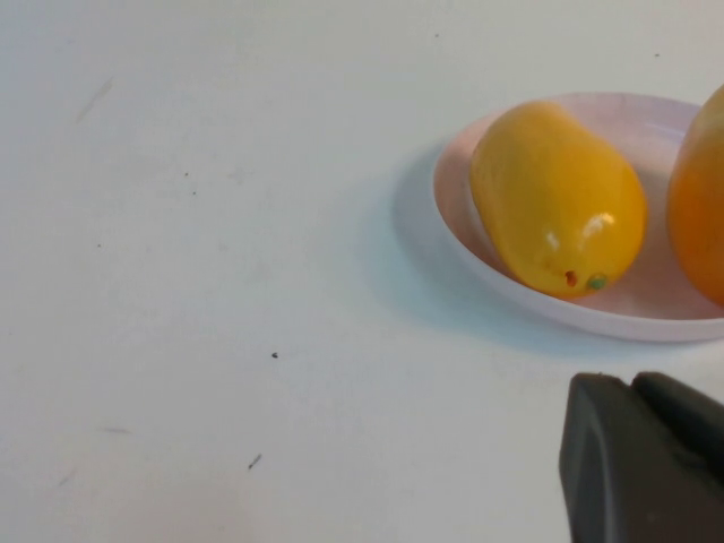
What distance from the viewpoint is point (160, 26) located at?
1.795ft

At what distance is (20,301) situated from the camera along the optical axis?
0.316 m

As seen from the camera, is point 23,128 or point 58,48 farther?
point 58,48

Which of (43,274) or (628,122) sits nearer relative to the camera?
(43,274)

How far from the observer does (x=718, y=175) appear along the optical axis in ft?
0.897

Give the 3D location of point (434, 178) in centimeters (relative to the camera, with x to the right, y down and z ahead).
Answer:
(4.0, -5.7, 35.9)

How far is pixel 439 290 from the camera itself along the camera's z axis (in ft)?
1.018

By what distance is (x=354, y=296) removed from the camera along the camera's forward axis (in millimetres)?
309

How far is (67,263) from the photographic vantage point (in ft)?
1.100

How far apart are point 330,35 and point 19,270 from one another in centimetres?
30.0

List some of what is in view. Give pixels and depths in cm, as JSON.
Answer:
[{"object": "pink plate", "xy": [634, 322], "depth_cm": 27.2}, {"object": "fruit", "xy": [557, 210], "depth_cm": 27.5}]

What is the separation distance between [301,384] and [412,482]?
0.061 meters

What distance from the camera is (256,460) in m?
0.247

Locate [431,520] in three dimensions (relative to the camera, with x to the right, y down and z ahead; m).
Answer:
(0.024, 0.077, 0.228)

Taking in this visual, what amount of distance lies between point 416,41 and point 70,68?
0.251 meters

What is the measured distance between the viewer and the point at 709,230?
0.911ft

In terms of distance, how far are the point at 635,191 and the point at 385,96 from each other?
215 millimetres

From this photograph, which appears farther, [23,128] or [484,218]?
[23,128]
